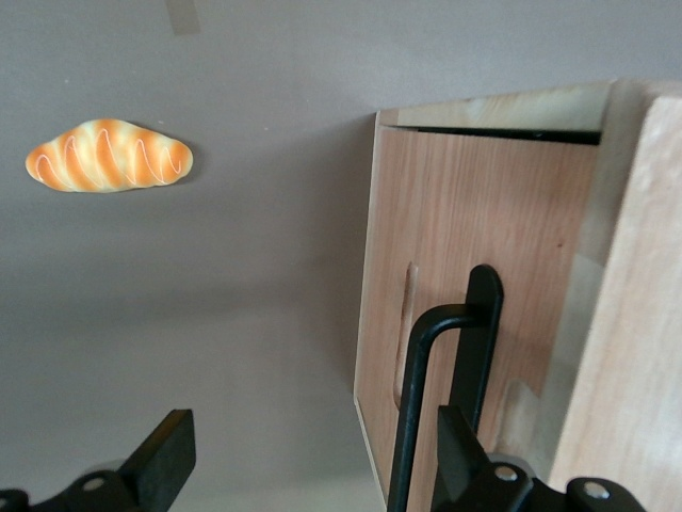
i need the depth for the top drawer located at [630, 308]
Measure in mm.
126 millimeters.
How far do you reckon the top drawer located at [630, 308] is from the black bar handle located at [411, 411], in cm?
11.5 centimeters.
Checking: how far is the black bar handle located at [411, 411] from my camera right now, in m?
0.208 meters.
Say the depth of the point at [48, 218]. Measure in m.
0.395 meters.
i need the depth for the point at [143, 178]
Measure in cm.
37.0 centimeters.
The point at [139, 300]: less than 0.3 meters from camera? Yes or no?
No.
